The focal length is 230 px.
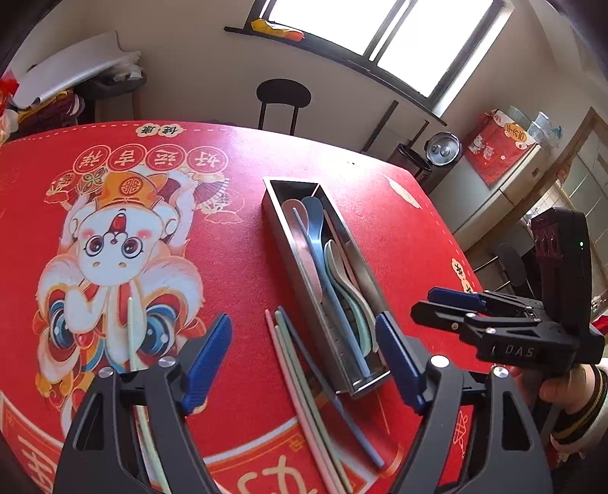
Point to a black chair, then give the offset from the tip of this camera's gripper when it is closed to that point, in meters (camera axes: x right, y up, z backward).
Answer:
(283, 99), offset (-0.074, 0.654, -0.668)

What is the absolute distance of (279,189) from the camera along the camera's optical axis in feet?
1.062

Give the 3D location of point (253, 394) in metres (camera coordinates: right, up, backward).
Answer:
(-0.045, -0.132, -0.186)

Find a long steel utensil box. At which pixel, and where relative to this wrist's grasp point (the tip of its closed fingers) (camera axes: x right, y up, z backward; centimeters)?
[281,232], offset (-2.4, 5.9, -15.0)

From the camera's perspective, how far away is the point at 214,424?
0.155 meters

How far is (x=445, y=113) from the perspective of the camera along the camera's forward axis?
125.2 centimetres

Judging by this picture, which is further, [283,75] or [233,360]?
[283,75]

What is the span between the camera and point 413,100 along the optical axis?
1.139 metres

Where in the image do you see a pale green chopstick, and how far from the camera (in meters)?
(131, 334), 0.168 meters

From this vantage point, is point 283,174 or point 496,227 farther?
point 496,227

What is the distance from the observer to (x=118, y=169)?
0.262 metres

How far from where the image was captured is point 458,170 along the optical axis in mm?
1493

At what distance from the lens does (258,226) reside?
1.002ft

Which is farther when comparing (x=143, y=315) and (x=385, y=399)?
(x=385, y=399)

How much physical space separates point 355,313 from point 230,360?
148 mm

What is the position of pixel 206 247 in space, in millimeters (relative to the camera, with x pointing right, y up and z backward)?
(-112, 6, -257)

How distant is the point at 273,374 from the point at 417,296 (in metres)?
0.264

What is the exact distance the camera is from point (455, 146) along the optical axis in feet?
3.765

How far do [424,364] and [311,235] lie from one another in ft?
0.810

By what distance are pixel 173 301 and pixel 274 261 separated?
0.129 m
